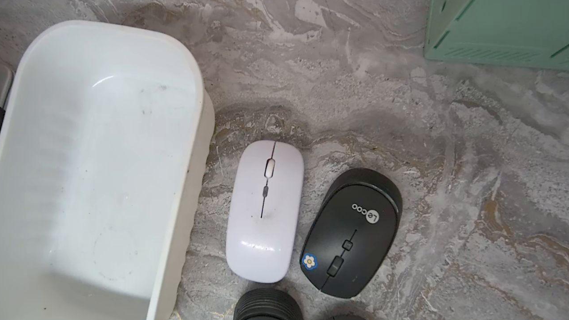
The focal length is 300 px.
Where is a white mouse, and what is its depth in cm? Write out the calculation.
Location: (269, 176)
Edges: (230, 206), (297, 216)
Apparent span = √((297 − 230)² + (216 − 206)²) = 68 px
Physical span ≈ 5.6 cm
Distance from the camera = focal length × physical span / apparent span = 300 × 5.6 / 68 = 24.7 cm
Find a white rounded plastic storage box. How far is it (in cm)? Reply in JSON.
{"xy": [85, 226], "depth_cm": 29.2}
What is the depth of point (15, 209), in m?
0.259
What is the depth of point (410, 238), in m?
0.247
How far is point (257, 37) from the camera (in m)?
0.282
